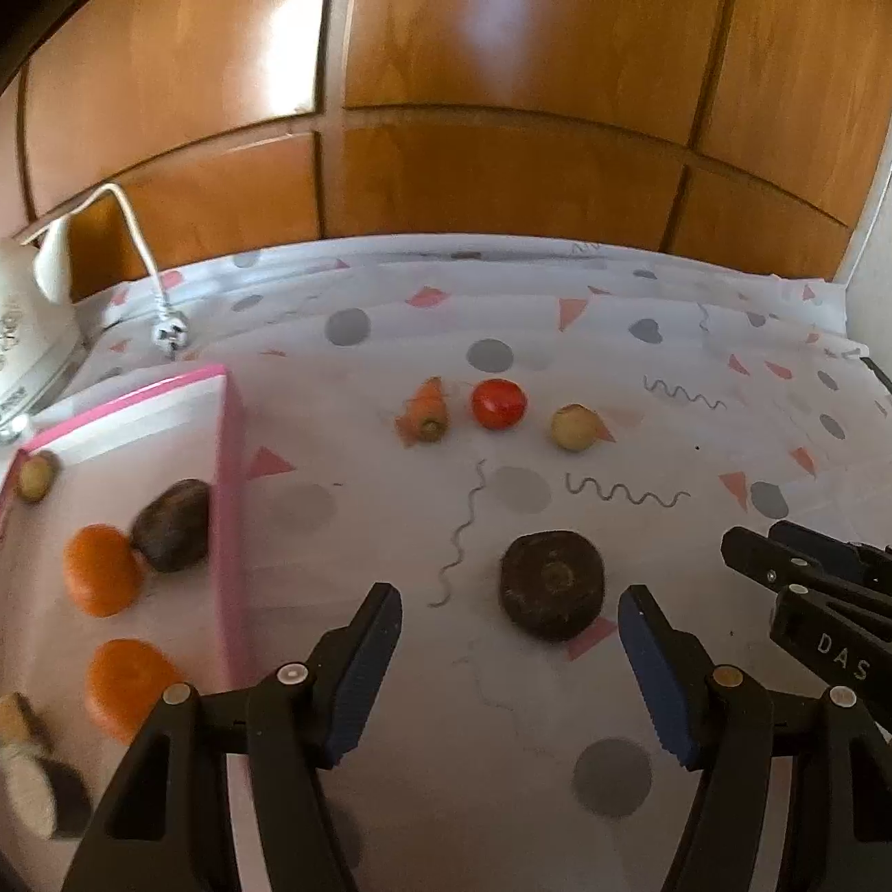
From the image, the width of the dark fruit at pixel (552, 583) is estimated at 4.1 cm.
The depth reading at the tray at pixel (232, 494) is 15.9 cm.
